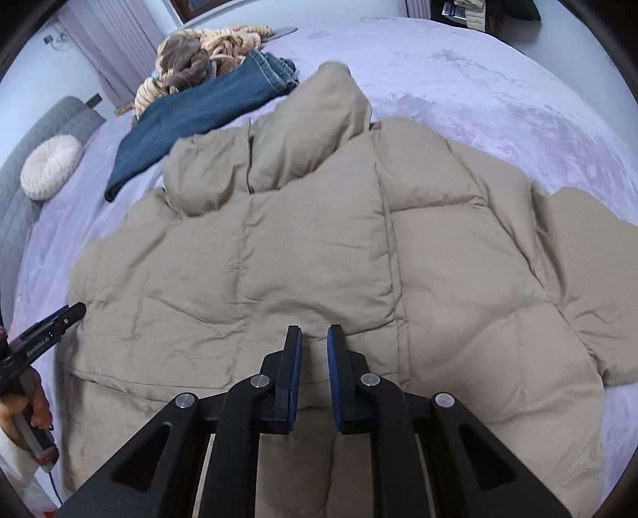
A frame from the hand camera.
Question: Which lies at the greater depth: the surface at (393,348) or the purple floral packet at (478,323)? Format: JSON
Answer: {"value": null}

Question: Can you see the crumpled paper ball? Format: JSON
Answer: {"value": false}

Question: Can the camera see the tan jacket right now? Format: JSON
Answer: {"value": true}

